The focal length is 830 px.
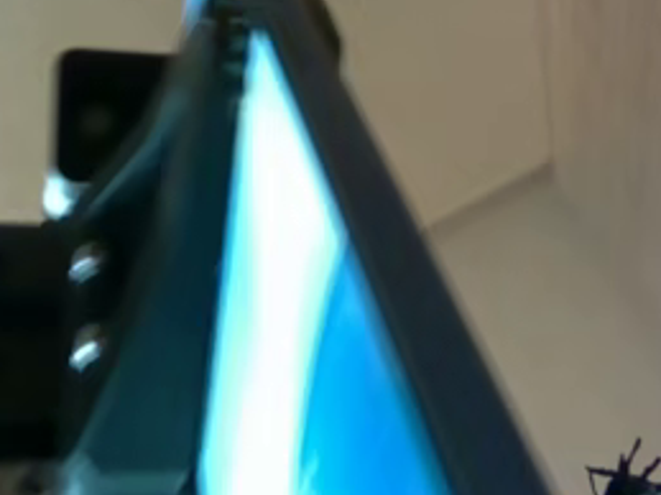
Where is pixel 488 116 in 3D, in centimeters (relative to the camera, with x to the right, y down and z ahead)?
(15.2, -13.1, 85.3)

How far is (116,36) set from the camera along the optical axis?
519 mm

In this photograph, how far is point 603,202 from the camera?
87.8cm

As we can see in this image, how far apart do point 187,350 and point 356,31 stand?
21.37 inches

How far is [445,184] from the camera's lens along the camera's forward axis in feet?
3.12

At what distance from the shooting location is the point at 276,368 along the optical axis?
0.330 feet

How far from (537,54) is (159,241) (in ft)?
2.39

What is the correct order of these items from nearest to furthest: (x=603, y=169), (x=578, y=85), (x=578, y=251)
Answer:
(x=578, y=85) → (x=603, y=169) → (x=578, y=251)

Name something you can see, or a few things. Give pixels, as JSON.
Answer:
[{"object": "bright screen", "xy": [317, 394]}]

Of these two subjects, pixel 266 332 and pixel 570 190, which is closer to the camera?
pixel 266 332

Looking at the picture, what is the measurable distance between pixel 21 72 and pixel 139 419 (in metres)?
0.44

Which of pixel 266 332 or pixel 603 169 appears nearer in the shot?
pixel 266 332

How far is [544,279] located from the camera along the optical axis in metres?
1.06

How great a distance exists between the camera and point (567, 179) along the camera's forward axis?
0.97 meters

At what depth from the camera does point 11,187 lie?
0.60 m

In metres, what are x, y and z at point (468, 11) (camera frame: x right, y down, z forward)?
(0.107, -0.189, 0.680)

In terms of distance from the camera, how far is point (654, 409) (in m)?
0.98
